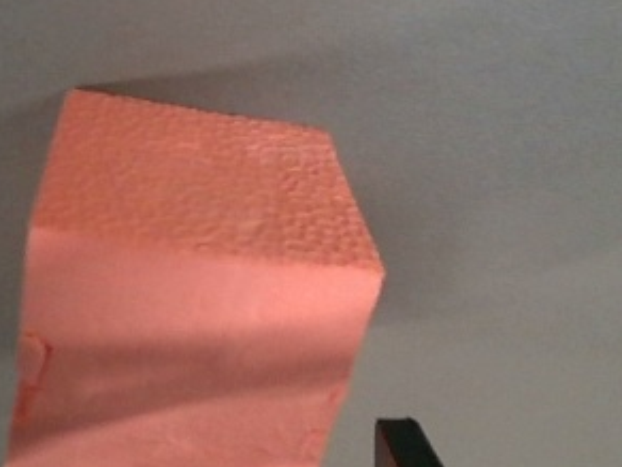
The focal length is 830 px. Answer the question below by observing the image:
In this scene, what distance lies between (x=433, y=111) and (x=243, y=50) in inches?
1.88

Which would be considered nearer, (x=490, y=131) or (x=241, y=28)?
(x=241, y=28)

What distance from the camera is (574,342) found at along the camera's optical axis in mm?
242

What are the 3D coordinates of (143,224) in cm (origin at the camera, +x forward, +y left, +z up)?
(14.3, 2.9, 0.1)

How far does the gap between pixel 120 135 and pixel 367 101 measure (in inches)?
2.34

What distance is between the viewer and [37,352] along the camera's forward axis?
144 millimetres

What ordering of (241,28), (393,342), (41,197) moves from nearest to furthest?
(41,197) → (241,28) → (393,342)

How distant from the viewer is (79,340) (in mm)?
144

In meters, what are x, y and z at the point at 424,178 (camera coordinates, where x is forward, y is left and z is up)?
(0.208, -0.027, 0.014)

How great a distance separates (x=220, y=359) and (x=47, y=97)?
0.077m

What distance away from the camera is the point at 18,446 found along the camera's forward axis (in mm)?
154

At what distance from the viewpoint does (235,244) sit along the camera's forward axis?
146mm

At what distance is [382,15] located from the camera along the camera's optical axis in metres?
0.184

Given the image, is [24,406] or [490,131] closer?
[24,406]

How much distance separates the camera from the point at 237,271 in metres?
0.143

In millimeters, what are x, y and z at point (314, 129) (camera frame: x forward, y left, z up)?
(197, 0, 25)

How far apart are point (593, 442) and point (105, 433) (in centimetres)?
16.3

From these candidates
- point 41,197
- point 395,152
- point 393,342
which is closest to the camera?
point 41,197

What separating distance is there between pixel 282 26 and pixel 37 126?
62 mm

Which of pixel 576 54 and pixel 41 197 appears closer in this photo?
pixel 41 197

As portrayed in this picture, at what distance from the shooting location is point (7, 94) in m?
0.182

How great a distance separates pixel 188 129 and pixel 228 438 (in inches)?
2.60

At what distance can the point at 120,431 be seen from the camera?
155 mm
